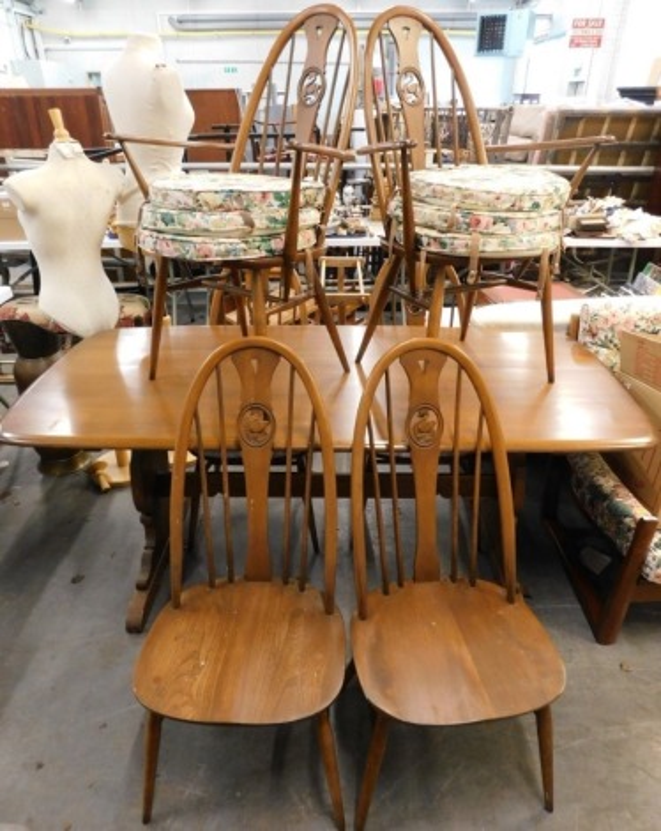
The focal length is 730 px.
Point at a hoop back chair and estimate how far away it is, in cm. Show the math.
Position in the image: (437, 561)
Endpoints: (416, 338), (547, 808)
Apparent size = √((547 - 416)² + (808 - 338)²) = 488 px
Actual size ≈ 104.8 cm
Depth = focal length × actual size / apparent size = 730 × 104.8 / 488 = 156.8 cm
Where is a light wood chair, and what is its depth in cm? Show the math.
Position in the image: (248, 559)
Endpoints: (258, 340), (276, 821)
Apparent size = √((276 - 258)² + (821 - 340)²) = 481 px
Actual size ≈ 103.2 cm
Depth = focal length × actual size / apparent size = 730 × 103.2 / 481 = 156.6 cm
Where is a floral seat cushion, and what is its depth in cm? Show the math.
Position in the image: (227, 216)
Endpoints: (140, 221), (320, 209)
Apparent size = √((320 - 140)² + (221 - 209)²) = 180 px
Actual size ≈ 40.9 cm
Depth = focal length × actual size / apparent size = 730 × 40.9 / 180 = 165.9 cm
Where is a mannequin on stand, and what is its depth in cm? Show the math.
Position in the image: (69, 232)
Endpoints: (53, 110), (83, 336)
Apparent size = √((83 - 53)² + (336 - 110)²) = 228 px
Actual size ≈ 69.9 cm
Depth = focal length × actual size / apparent size = 730 × 69.9 / 228 = 223.8 cm
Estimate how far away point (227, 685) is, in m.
1.409
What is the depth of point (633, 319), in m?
2.155
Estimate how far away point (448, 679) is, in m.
1.418
